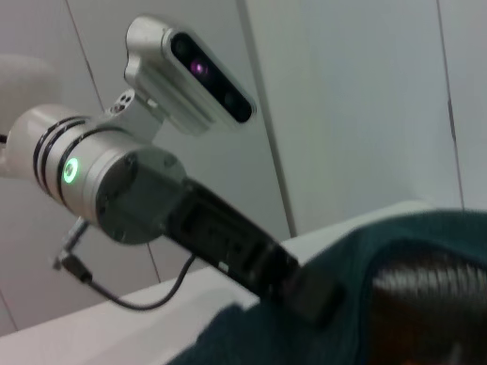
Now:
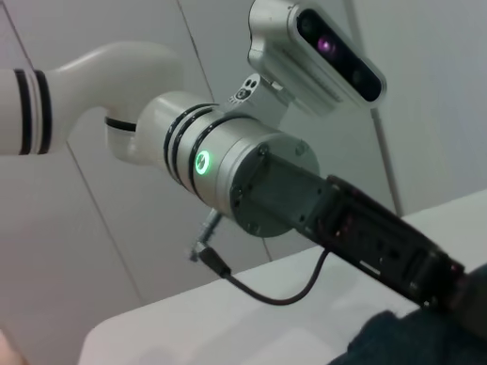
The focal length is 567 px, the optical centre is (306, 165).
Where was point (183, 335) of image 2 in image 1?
[57, 358]
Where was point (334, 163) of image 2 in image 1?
[229, 189]
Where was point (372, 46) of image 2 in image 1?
[269, 79]
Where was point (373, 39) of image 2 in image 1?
[270, 73]
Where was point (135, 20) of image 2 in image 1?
[27, 40]
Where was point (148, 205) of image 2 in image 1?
[31, 233]
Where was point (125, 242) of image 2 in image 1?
[5, 273]
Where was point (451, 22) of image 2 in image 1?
[337, 58]
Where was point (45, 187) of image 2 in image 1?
out of view
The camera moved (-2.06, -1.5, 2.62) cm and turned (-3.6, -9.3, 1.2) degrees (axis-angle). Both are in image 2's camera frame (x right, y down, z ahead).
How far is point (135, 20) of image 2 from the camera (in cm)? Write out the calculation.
Same point in image 1: (27, 40)
Lens distortion: small
Corrected for the turn = (27, 40) rotated by (3.6, 9.3, -1.2) degrees = (128, 16)
Shift in x = 128 - 135 = -7 px, too small to triangulate
Estimated depth ~ 119.2 cm
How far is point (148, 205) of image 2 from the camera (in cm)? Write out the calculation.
Same point in image 1: (31, 233)
Lens distortion: small
Corrected for the turn = (31, 233) rotated by (3.6, 9.3, -1.2) degrees = (139, 198)
Shift in x = 139 - 148 = -9 px, too small to triangulate
Estimated depth ~ 135.6 cm
